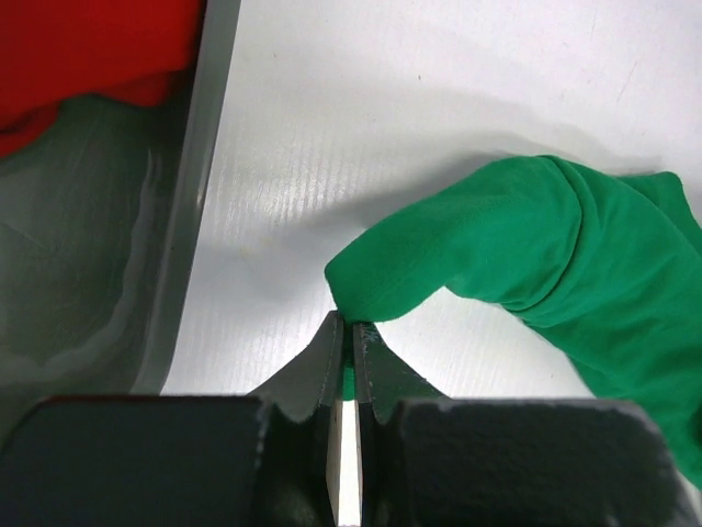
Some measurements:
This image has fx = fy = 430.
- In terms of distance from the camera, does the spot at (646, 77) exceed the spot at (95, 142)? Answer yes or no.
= yes
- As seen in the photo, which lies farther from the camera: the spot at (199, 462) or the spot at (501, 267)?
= spot at (501, 267)
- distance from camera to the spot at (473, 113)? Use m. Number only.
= 0.213
